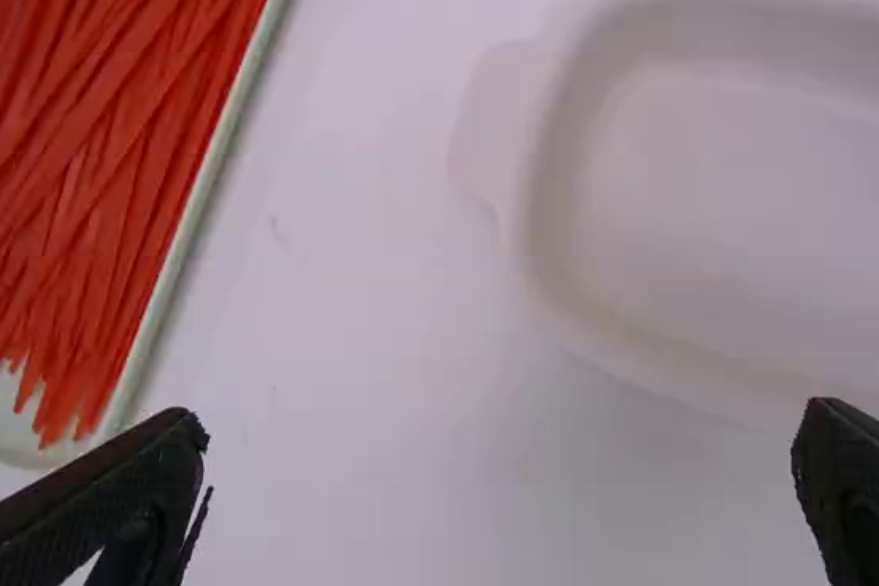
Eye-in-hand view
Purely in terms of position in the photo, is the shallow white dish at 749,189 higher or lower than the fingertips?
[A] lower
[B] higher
B
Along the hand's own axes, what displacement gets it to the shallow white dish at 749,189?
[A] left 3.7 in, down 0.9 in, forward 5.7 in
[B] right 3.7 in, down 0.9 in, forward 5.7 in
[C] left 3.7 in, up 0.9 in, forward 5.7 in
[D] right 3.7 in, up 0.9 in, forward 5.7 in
B
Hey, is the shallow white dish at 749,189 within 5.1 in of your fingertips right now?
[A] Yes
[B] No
B
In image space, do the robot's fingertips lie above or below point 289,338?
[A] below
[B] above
A
